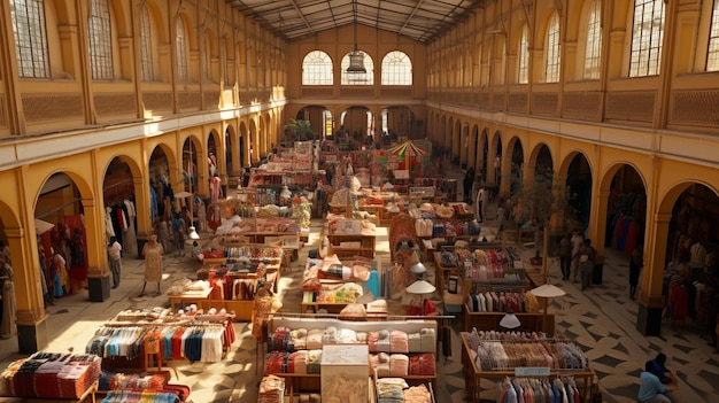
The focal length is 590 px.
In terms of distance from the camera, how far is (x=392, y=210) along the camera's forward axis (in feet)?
74.2

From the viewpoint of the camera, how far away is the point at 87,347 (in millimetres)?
10945

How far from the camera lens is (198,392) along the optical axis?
1124 centimetres

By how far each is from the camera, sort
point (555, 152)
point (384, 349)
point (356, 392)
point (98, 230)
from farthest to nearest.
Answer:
point (555, 152) > point (98, 230) > point (384, 349) > point (356, 392)

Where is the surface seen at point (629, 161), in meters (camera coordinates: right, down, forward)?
(6.75, -1.00, 14.80)

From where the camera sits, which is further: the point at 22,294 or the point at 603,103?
the point at 603,103

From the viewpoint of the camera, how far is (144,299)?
15891 millimetres

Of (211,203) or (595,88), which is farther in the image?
(211,203)

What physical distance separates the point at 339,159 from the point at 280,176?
7.78 metres

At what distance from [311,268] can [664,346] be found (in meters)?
8.45

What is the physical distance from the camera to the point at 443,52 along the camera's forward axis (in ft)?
141

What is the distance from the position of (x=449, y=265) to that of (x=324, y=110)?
43093 mm

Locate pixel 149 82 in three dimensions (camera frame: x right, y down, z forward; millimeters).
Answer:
(-7016, -3998, 19844)

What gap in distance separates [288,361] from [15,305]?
7.16 metres

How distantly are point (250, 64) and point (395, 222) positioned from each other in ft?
73.0

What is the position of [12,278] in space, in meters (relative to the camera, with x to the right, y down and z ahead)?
(-8.14, 1.80, 13.90)

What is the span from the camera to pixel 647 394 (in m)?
10.1

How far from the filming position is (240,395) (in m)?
11.1

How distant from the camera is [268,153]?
4384 centimetres

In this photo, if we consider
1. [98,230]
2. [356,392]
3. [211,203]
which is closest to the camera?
[356,392]

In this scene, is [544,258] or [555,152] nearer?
[544,258]

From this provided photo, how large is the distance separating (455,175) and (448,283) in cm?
2391

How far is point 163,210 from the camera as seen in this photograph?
22672 millimetres
